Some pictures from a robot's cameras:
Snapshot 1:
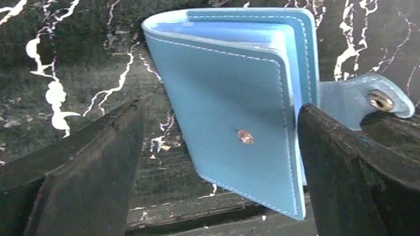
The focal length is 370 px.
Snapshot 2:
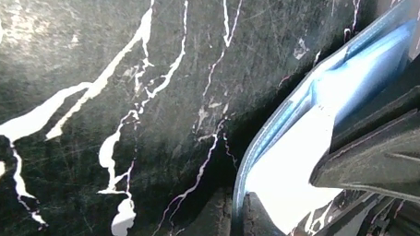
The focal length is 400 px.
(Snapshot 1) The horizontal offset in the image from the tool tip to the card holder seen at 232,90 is 5mm right.
